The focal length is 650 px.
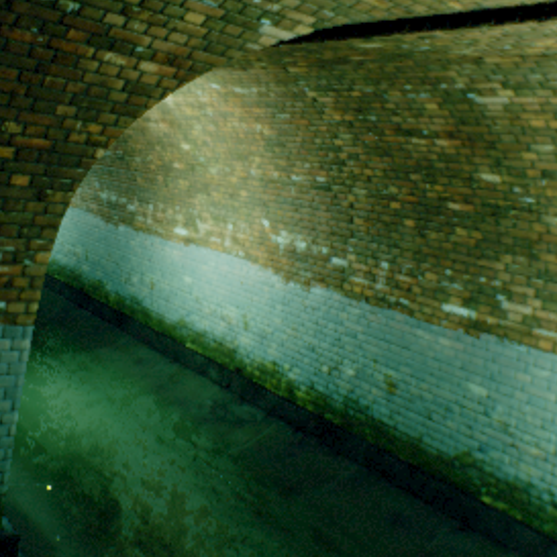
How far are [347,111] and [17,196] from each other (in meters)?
4.14

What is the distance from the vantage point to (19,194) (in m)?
4.20

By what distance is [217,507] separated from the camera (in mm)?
7439

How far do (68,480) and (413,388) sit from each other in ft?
12.8

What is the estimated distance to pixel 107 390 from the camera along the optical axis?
9.74 meters

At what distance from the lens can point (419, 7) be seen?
4.21 metres

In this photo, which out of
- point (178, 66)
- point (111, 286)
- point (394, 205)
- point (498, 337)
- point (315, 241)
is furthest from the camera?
point (111, 286)

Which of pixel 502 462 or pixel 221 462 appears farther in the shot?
pixel 221 462

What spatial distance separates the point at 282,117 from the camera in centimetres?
805

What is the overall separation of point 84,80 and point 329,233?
198 inches

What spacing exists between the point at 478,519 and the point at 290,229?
3.92 meters

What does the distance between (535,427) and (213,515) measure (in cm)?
331

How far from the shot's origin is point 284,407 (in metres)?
9.08

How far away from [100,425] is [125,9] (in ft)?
21.3

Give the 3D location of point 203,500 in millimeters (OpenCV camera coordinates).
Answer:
(-888, 2395, 7494)

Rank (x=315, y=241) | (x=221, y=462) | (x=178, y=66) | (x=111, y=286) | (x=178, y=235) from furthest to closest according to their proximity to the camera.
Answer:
(x=111, y=286) → (x=178, y=235) → (x=315, y=241) → (x=221, y=462) → (x=178, y=66)

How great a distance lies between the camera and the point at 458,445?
7.50 meters

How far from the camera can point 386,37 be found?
481 centimetres

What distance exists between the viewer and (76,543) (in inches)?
231

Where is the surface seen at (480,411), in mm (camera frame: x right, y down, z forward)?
(1966, 1282, 7312)

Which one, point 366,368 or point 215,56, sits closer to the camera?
point 215,56

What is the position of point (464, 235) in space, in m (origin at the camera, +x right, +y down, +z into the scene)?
(1.87, -0.50, 7.23)
